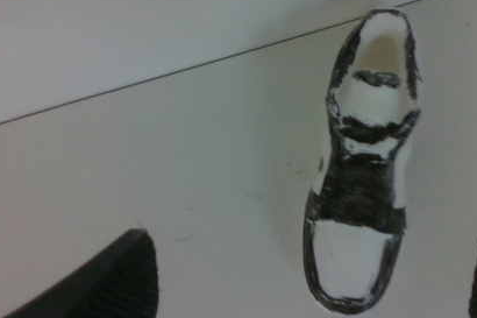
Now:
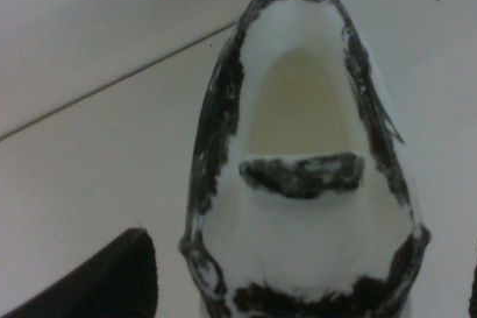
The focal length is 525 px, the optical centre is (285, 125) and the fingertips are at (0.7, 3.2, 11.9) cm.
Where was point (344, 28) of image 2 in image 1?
[406, 29]
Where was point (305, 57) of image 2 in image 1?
[388, 39]
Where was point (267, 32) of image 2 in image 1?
[373, 25]
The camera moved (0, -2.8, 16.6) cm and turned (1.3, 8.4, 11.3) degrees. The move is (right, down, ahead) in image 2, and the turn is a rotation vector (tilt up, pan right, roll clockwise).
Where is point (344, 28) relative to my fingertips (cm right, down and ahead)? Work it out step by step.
Same point in image 1: (406, 29)
Lens distortion: small, but the shift is too small to rely on once the turn is undone
Depth by eye: about 12.6 cm
Right of the camera = (x - centre x) * depth / focal length = (344 - 285) * 12.6 / 525 = 1.4 cm
Down from the camera = (y - centre y) * depth / focal length = (28 - 125) * 12.6 / 525 = -2.3 cm
Offset = (right, down, depth) - fingertips = (1.4, -2.3, 12.6) - (0.7, 3.2, 11.9) = (0.7, -5.5, 0.7) cm
Between the fingers? no
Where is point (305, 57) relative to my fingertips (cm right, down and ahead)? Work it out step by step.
Same point in image 1: (388, 39)
Lens distortion: small, but the shift is too small to rely on once the turn is undone
Depth by eye: about 12.5 cm
Right of the camera = (x - centre x) * depth / focal length = (305 - 285) * 12.5 / 525 = 0.5 cm
Down from the camera = (y - centre y) * depth / focal length = (57 - 125) * 12.5 / 525 = -1.6 cm
Offset = (right, down, depth) - fingertips = (0.5, -1.6, 12.5) - (0.7, 3.2, 11.9) = (-0.2, -4.8, 0.6) cm
Between the fingers? no
